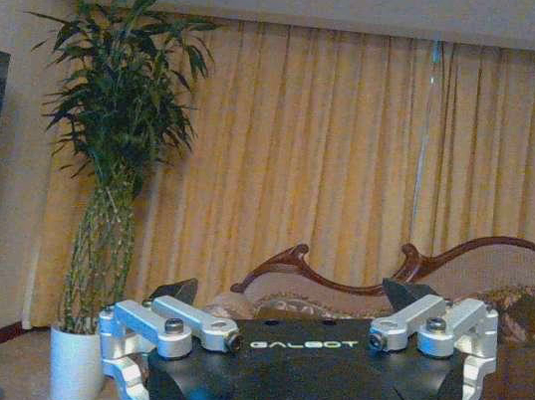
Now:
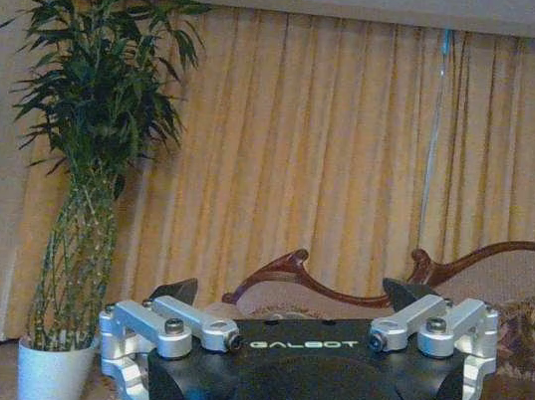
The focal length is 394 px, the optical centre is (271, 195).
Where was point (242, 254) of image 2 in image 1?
[248, 248]
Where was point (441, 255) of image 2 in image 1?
[429, 248]
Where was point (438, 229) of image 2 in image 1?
[428, 225]
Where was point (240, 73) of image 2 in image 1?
[245, 81]
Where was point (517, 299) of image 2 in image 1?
[494, 287]
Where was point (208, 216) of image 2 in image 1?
[217, 214]
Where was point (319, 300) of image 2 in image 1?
[319, 290]
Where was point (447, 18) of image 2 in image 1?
[436, 31]
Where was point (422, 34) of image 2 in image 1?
[414, 45]
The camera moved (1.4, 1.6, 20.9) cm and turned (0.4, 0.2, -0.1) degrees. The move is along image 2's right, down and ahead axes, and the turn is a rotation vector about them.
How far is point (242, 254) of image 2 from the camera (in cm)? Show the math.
In image 1: (248, 248)
Lens distortion: small
With the camera's turn undone = (248, 248) rotated by (-0.4, -0.2, 0.1) degrees = (247, 251)
Disparity in x = 247 - 242 = 5 px, too small to triangulate
Estimated depth ~ 241.0 cm
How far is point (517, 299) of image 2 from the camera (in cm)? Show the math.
In image 1: (494, 287)
Lens distortion: small
With the camera's turn undone = (494, 287) rotated by (-0.4, -0.2, 0.1) degrees = (492, 290)
Disparity in x = 492 - 517 = -25 px
Pixels from centre = 492 - 271 = 221 px
Depth = (focal length * move right - pixels from centre * move ahead) / disparity = (394 * 1.4 - 221 * 20.9) / (-25) = (551.6 - 4618.9) / (-25) = -4067.3 / (-25) = 162.7 cm
